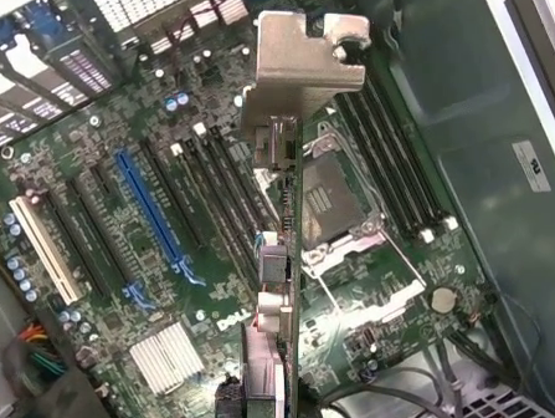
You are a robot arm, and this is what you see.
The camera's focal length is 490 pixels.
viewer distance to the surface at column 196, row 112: 14.4 inches
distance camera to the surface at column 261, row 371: 5.4 inches
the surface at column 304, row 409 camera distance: 5.1 inches
